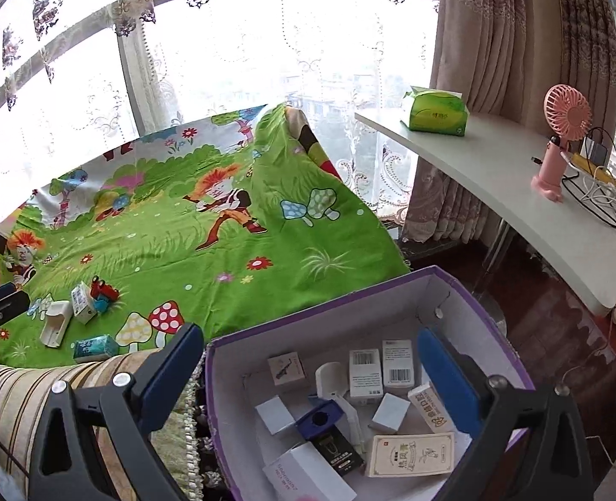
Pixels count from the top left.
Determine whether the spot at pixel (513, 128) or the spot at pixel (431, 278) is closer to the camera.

the spot at pixel (431, 278)

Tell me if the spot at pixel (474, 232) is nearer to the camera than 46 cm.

no

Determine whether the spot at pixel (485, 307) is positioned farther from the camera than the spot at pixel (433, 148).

yes

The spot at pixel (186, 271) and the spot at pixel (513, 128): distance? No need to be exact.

95 cm

